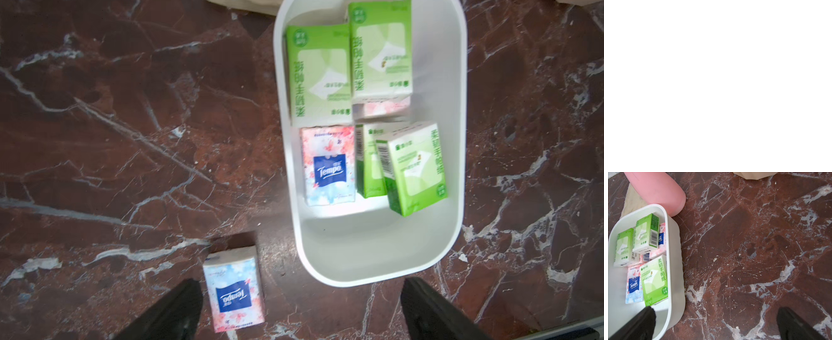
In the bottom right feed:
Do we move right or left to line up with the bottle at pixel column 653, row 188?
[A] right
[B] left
B
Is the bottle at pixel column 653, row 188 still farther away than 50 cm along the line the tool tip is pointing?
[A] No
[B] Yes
A
